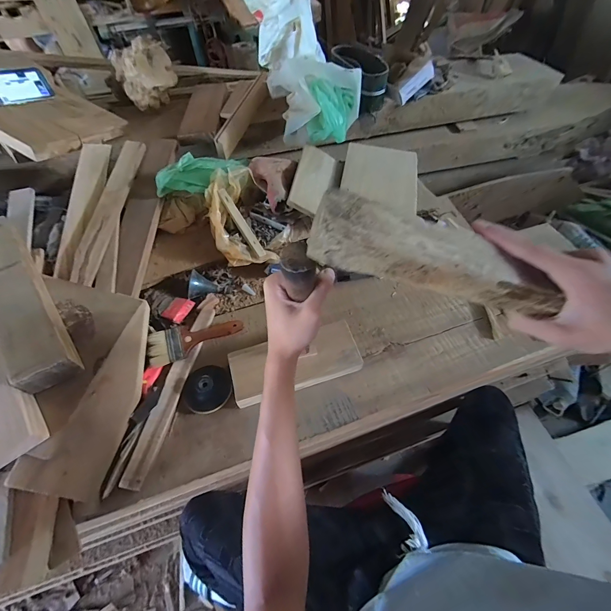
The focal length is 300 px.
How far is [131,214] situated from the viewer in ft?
2.278

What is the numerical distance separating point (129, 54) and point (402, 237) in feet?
3.626

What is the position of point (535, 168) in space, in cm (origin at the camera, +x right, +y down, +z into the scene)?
(98.2, -58.7, 127.9)

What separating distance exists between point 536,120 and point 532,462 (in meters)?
1.232

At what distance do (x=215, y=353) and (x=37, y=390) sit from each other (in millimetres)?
268

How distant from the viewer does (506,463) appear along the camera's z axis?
587 millimetres

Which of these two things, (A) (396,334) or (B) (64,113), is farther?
(B) (64,113)

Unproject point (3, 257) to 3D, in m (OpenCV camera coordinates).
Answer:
(-0.514, -0.082, 0.508)

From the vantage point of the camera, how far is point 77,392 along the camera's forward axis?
1.481 feet

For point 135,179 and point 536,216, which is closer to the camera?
point 135,179

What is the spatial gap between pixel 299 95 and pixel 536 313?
889 mm

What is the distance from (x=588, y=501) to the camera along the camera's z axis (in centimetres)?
95.6

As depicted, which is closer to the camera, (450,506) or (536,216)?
(450,506)

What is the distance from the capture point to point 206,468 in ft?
1.646

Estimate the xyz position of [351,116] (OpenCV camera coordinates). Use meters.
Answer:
(0.123, -0.502, 0.795)

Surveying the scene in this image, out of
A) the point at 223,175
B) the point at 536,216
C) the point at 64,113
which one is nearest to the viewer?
the point at 223,175

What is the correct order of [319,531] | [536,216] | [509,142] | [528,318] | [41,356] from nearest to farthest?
[528,318]
[41,356]
[319,531]
[509,142]
[536,216]

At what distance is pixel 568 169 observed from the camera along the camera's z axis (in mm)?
1227

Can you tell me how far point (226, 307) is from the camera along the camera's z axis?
0.680 metres

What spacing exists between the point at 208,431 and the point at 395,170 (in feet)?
2.399

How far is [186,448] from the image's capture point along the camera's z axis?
51.6 cm

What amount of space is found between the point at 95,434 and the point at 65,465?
0.163 ft

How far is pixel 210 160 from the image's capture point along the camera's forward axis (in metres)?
0.718
